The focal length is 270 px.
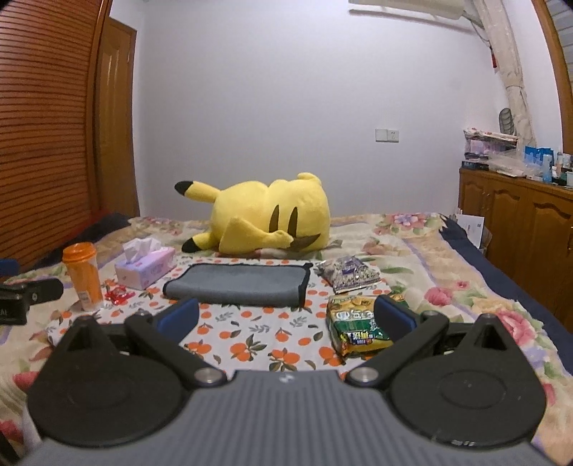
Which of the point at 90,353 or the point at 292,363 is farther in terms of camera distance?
the point at 292,363

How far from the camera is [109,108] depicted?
1.48 meters

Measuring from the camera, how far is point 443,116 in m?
1.54

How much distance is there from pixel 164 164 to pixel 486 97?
8.536 ft

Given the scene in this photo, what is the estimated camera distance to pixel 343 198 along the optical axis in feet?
5.94

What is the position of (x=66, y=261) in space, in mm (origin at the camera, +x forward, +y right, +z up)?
(389, -441, -52)

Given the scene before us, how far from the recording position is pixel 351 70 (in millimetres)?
1544

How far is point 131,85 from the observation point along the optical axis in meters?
1.67

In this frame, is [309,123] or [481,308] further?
[309,123]

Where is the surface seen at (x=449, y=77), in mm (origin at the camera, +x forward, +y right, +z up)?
(1435, 1199, 1168)

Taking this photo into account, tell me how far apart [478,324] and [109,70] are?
7.598ft

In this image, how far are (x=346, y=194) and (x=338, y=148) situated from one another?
325 mm

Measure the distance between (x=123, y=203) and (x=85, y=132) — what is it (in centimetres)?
104.9

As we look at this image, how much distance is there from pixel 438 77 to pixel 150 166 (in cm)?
233.1

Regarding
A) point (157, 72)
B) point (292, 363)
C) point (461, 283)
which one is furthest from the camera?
point (157, 72)

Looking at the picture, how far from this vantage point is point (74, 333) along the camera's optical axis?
6.3 cm

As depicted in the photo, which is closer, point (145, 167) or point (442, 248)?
point (442, 248)

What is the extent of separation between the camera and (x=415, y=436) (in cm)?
3.5

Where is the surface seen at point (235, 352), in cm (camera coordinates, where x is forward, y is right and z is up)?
(36.3, -7.8, -17.4)

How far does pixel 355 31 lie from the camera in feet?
4.74

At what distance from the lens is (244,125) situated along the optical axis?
173.8 cm

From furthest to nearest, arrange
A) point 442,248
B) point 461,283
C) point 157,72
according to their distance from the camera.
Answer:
point 157,72 > point 442,248 > point 461,283

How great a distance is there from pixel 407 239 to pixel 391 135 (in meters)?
1.07
